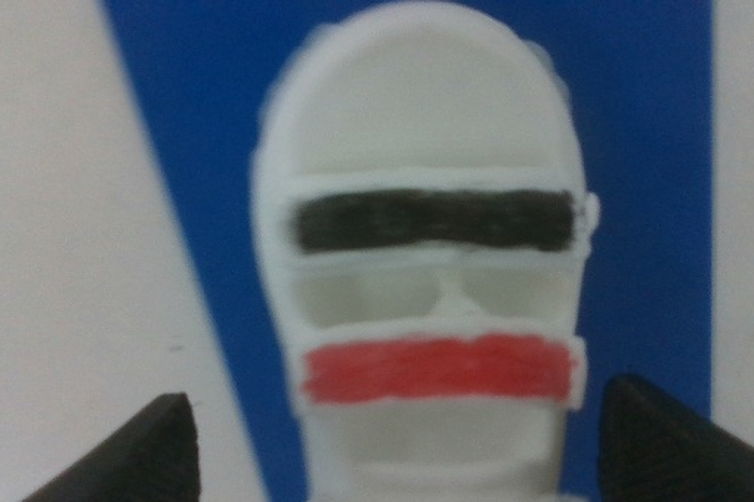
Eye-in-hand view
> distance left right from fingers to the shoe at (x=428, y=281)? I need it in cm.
Something like 0.2 cm to the right.
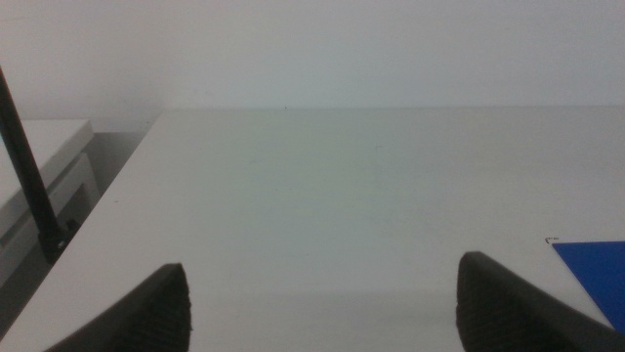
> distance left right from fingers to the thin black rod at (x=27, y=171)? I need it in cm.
Something like 25.6 cm to the left.
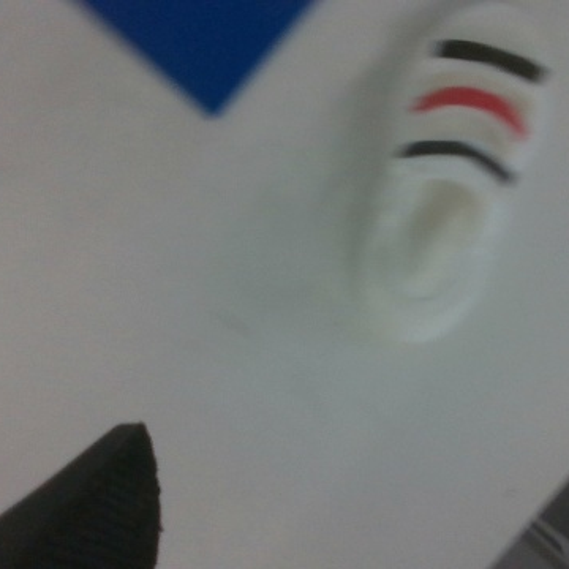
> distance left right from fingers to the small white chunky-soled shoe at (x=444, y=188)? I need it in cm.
Something like 2.6 cm to the right.
